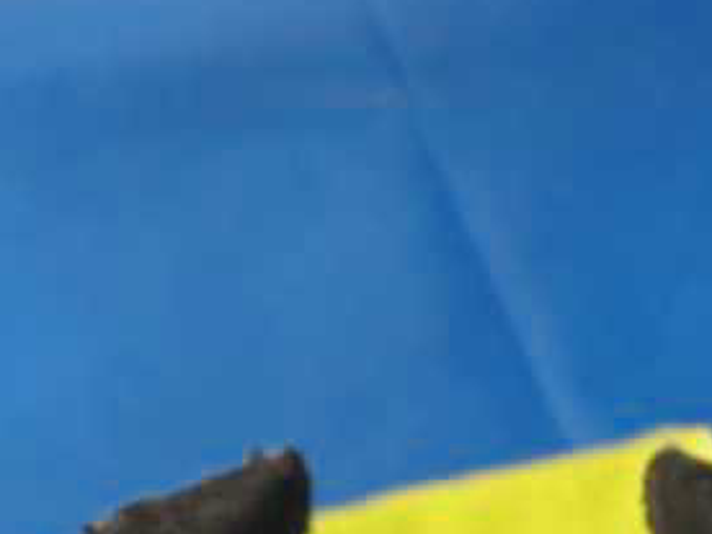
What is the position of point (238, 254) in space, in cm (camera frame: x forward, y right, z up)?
(49.3, -3.4, 0.4)

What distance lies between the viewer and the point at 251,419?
0.45m

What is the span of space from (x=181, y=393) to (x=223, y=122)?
0.11m

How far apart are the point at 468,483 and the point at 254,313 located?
0.283 ft

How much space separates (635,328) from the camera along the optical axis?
1.516ft

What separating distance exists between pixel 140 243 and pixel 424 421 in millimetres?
109

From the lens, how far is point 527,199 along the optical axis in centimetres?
50.0

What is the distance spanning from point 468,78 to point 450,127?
23mm

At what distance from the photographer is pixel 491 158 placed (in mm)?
513

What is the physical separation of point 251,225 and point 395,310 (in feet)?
0.18

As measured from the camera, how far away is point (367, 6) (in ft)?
1.85

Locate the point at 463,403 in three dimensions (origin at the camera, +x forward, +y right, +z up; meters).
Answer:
(0.448, 0.029, -0.037)

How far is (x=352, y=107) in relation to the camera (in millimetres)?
532

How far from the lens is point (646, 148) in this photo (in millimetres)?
511

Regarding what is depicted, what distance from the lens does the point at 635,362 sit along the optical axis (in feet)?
1.49

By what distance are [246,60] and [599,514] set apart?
8.20 inches

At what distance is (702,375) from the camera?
450 millimetres

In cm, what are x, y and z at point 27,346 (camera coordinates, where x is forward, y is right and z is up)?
(47.6, -9.2, -2.3)
